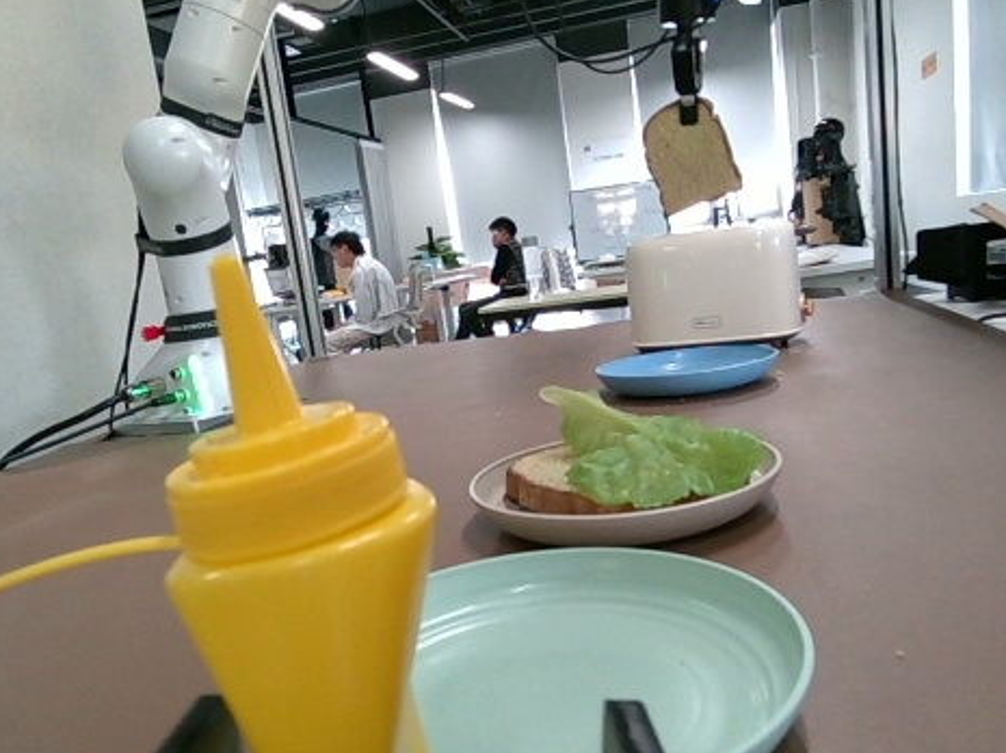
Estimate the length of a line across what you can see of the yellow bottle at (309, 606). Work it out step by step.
Physical size: about 3.7 cm
Edge pixels: (187, 624), (423, 591)
Size in pixels = sqrt((423 - 187)^2 + (624 - 591)^2) = 238 px
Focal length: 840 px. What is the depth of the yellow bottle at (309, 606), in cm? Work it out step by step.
Distance from the camera = focal length * physical size / size in pixels = 840 * 3.7 / 238 = 13.1 cm
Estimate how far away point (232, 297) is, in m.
0.129
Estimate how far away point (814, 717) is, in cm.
29.0
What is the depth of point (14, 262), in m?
1.246
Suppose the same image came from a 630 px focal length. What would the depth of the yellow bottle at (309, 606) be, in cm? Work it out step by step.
Distance from the camera = focal length * physical size / size in pixels = 630 * 3.7 / 238 = 9.8 cm
